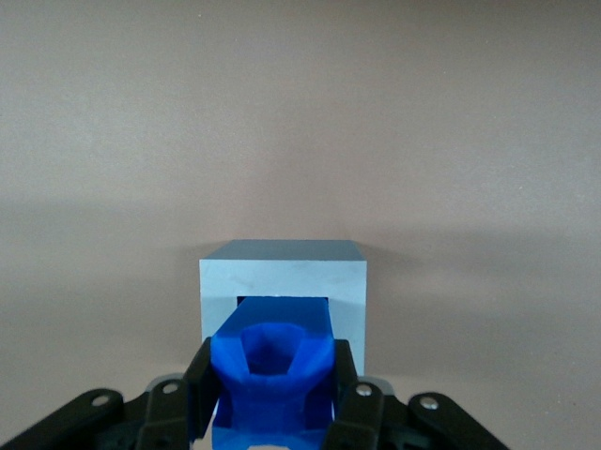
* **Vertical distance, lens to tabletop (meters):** 0.267
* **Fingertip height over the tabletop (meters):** 0.119
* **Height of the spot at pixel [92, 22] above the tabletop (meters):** 0.000
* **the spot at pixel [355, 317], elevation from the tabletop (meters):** 0.077
